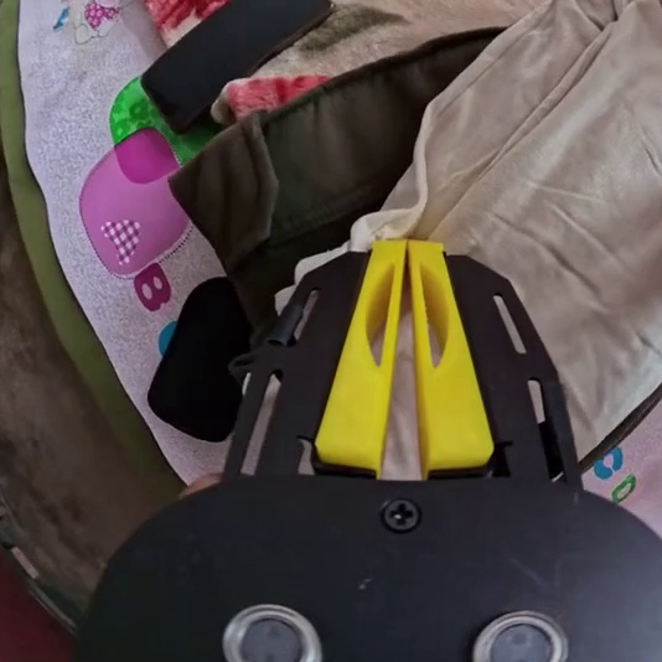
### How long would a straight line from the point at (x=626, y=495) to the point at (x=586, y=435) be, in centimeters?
25.1 cm

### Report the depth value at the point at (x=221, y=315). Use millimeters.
224 mm

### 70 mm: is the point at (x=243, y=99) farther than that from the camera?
yes

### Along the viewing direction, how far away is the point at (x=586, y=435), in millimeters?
119 mm

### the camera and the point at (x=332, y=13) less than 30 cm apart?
yes

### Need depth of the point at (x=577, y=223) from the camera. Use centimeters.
9.7 cm

